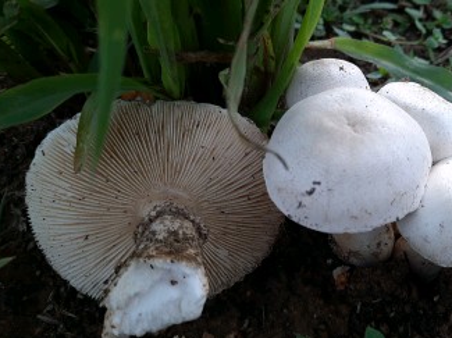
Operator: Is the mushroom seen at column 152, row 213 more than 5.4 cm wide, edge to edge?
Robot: yes
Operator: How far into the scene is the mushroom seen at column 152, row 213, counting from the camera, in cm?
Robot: 38.0 cm
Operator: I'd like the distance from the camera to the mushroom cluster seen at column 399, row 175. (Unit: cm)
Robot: 35.2 cm
